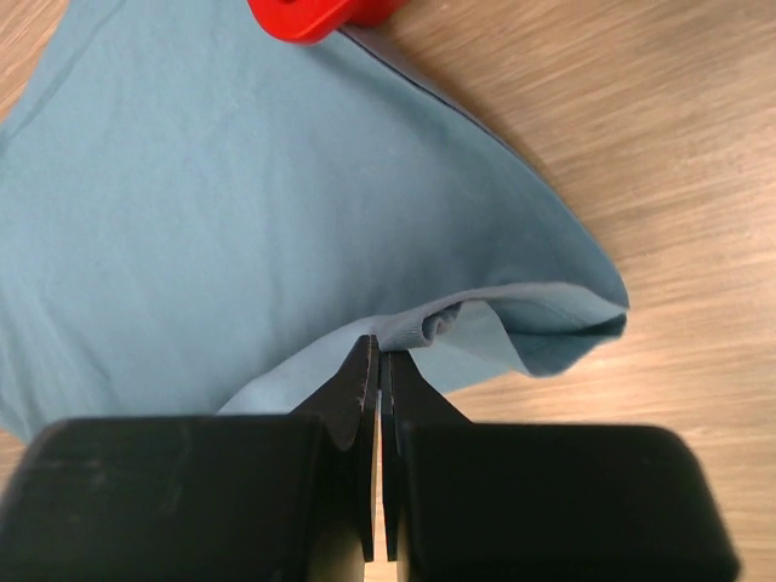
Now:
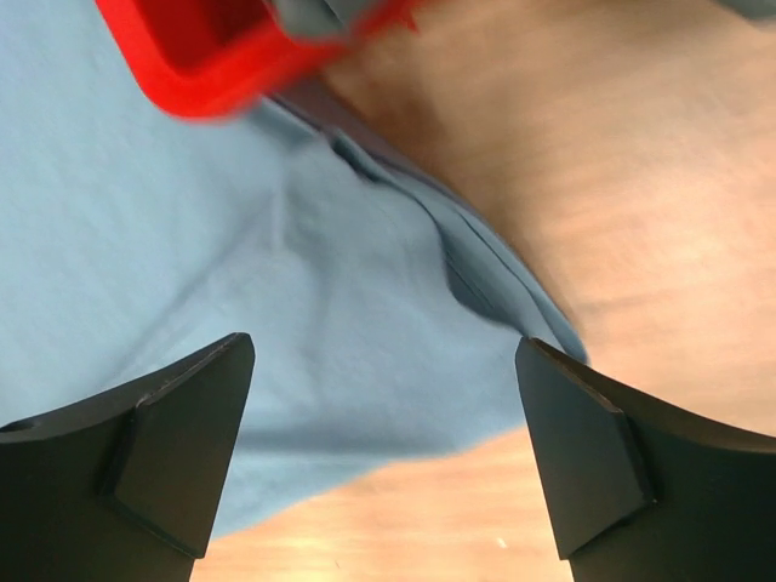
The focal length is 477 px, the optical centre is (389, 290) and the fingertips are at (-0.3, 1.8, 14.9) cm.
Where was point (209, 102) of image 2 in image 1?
[306, 26]
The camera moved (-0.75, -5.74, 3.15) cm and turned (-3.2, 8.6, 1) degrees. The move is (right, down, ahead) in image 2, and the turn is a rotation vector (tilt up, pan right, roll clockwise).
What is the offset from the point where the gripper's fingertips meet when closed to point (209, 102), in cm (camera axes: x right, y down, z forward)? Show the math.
Same point in image 1: (306, 26)
Lens distortion: small
With the camera's turn undone = (306, 26) rotated by (3.2, -8.6, -1) degrees = (220, -19)
Disparity in y = -19 - 102 = -121 px
Pixels from centre = -19 - 290 = -309 px
Depth = (focal length * move down - pixels from centre * move ahead) / disparity = (477 * (-5.74) - (-309) * 3.15) / (-121) = (-2737.98 - (-973.35)) / (-121) = -1764.63 / (-121) = 14.6 cm
Right of the camera = (x - centre x) * depth / focal length = (209 - 389) * 14.6 / 477 = -5.5 cm
Down from the camera = (y - centre y) * depth / focal length = (102 - 290) * 14.6 / 477 = -5.8 cm
From the fingertips = (right, down, depth) - fingertips = (-5.5, -5.8, 14.6) - (-0.3, 1.8, 14.9) = (-5.2, -7.6, -0.3) cm
If I closed now, would that point be between the fingertips? no
